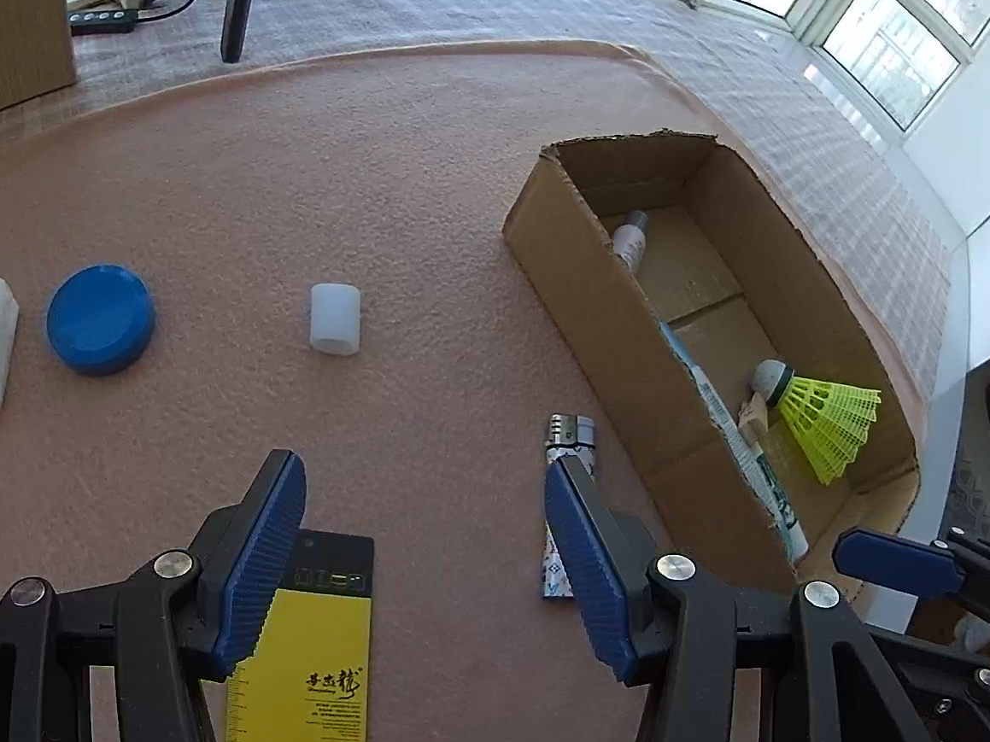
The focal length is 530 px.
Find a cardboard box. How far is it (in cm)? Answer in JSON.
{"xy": [738, 282], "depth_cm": 31.4}
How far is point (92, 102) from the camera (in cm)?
27.1
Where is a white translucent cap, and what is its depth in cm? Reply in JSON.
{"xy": [335, 305], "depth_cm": 22.3}
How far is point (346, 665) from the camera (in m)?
0.159
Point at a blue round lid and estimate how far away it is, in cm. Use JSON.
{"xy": [102, 316], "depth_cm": 19.0}
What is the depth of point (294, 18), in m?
0.368
